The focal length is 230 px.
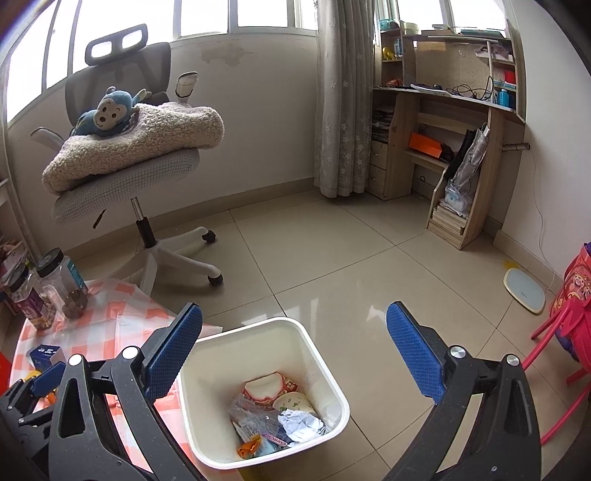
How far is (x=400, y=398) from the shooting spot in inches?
17.57

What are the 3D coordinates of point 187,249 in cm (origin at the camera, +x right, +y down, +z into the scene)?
(-52.7, 3.9, 101.9)

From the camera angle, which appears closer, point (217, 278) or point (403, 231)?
point (217, 278)

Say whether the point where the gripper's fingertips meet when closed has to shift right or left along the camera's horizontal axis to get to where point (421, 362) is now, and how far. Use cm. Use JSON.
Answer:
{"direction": "right", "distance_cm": 4.9}

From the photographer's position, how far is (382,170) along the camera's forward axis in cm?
127.2

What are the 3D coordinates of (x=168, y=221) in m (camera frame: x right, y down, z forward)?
(-0.764, -0.125, 1.213)

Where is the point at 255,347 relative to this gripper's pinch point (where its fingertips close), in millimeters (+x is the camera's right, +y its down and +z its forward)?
(-74, 158, 253)

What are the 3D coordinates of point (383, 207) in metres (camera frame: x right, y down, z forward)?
(0.528, -0.208, 1.296)

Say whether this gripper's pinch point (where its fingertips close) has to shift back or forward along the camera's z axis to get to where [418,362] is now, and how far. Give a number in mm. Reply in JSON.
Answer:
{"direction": "back", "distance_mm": 56}

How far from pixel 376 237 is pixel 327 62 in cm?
93.4

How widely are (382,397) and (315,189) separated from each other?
1309 mm

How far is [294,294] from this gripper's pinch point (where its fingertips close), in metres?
0.671

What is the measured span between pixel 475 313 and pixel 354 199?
0.992 m

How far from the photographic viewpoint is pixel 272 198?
1.440m

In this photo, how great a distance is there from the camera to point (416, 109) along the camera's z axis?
1109 mm

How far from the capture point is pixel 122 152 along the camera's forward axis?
39.3 cm

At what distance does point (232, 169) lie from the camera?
1257 mm

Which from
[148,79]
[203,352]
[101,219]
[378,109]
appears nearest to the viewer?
[203,352]

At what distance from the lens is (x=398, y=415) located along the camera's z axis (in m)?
0.408

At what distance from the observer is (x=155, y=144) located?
1.437 feet

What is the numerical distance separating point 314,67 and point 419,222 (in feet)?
3.715

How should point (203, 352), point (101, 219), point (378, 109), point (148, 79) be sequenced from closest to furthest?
point (203, 352) → point (148, 79) → point (101, 219) → point (378, 109)

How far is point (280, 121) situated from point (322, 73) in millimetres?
396

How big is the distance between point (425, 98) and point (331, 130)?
719 mm

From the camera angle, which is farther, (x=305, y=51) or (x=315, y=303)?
(x=305, y=51)

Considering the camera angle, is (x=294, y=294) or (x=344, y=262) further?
(x=344, y=262)

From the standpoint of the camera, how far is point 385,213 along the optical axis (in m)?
1.231
